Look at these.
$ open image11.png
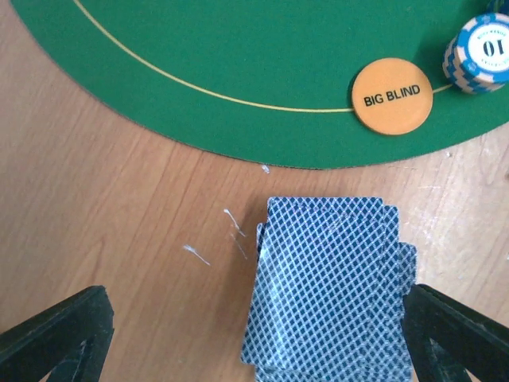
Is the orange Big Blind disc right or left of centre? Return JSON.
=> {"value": "right"}
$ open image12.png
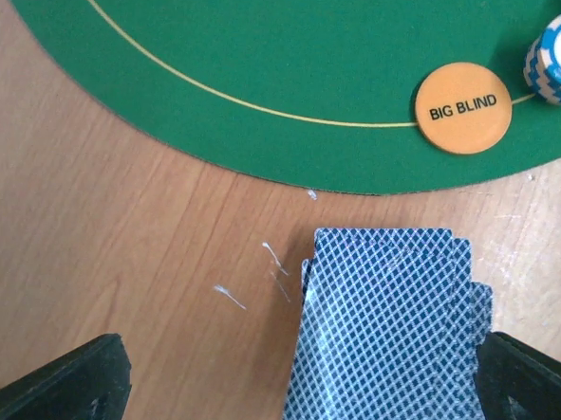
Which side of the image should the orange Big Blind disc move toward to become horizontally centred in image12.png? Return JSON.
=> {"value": "left"}
